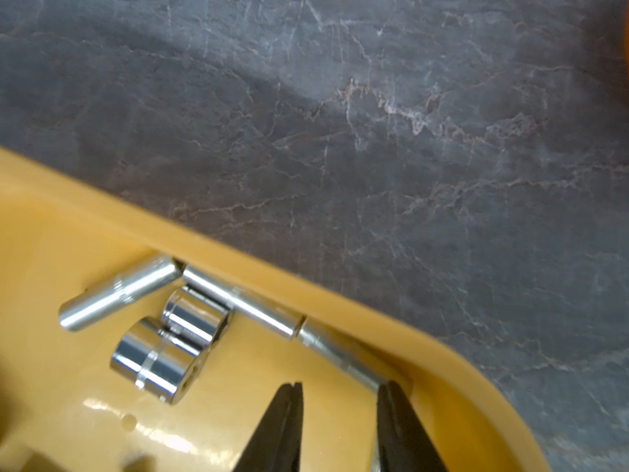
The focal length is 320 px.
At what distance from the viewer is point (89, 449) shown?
13.7 cm

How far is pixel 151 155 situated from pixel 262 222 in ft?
0.18

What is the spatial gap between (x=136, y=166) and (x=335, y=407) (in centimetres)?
12.3

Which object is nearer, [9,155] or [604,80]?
[9,155]

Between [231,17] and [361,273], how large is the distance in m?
0.12

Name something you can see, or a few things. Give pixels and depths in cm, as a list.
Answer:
- slim silver socket (338,352): 11.9 cm

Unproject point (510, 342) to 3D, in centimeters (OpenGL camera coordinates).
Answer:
(8.0, -4.0, -12.7)

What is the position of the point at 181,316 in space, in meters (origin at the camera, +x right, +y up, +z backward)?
(-0.047, -0.027, -0.121)

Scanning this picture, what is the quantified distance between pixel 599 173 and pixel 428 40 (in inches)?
3.49

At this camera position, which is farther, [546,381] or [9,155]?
[546,381]

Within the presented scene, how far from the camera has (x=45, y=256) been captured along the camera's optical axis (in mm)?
139

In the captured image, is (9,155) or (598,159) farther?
(598,159)

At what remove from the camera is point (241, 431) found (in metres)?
0.13

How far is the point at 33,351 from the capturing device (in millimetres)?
139

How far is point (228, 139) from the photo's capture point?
137 millimetres

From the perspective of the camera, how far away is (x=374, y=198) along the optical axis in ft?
0.43

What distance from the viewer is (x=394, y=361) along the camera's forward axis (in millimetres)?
121

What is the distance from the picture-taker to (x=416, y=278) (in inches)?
5.13
